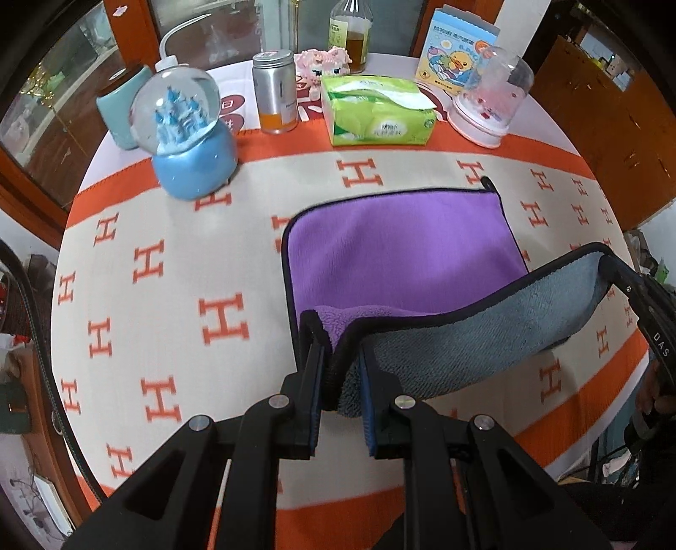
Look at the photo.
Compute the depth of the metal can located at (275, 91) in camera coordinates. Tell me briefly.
24.1 cm from the camera.
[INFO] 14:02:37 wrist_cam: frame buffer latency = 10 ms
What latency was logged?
10 ms
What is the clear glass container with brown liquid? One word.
Bottle
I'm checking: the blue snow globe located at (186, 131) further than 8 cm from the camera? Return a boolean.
true
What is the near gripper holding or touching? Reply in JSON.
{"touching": "purple and grey cloth with black edging"}
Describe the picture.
Two grippers handle a purple and grey cloth with black edging on a table with an H-patterned cover, with a snow globe, a can and other items along the far side.
